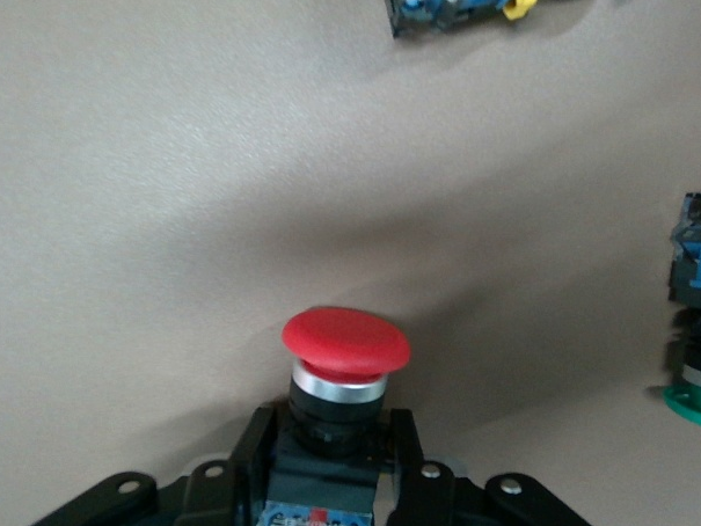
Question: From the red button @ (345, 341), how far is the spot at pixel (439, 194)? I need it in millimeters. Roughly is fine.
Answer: 56 millimetres

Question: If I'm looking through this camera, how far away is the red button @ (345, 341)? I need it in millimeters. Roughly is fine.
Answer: 138 millimetres

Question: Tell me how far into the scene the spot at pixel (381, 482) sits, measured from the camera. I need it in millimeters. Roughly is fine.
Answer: 165 millimetres

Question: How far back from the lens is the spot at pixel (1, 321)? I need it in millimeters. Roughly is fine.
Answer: 145 millimetres

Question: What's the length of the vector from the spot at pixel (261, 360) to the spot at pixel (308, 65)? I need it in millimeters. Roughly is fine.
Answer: 96 millimetres

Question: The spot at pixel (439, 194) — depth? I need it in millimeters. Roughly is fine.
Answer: 146 millimetres

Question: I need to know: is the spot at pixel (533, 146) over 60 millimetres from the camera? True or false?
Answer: True

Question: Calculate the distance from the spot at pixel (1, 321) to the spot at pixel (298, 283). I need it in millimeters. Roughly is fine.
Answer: 95 millimetres

